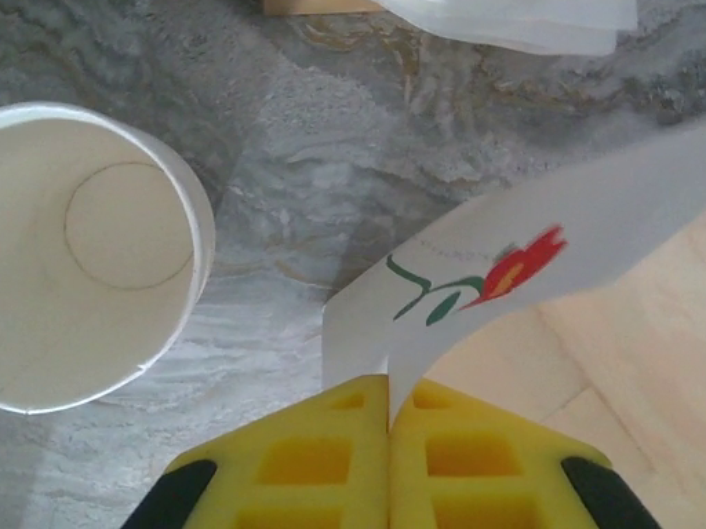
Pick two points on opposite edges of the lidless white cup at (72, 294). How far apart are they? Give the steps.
Real size ≈ 8.8 cm
Endpoints: (72, 106), (72, 405)
Apparent size = 405 - 106 = 299 px
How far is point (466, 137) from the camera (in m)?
0.34
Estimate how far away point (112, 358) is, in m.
0.18
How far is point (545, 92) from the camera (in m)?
0.35
